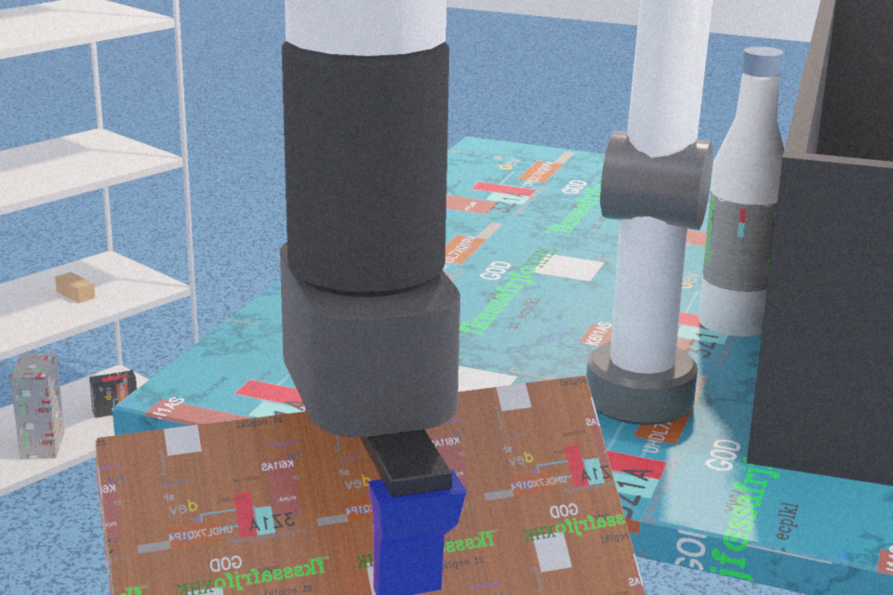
The bottle located at x=744, y=204 is how far from the camera?
In camera coordinates, the bottle located at x=744, y=204 has a depth of 110.6 cm.
how much further is the spot at x=810, y=318 than the spot at x=347, y=288 from the cam
Along the optical axis, the spot at x=810, y=318 is offset behind the spot at x=347, y=288 by 48.9 cm.
Which is the far one, the spot at x=822, y=112 or the spot at x=855, y=362?
Of the spot at x=822, y=112 and the spot at x=855, y=362, the one farther from the camera is the spot at x=822, y=112.
Tell me if the spot at x=263, y=10 is beyond 800 cm from the camera. Return a boolean.
false
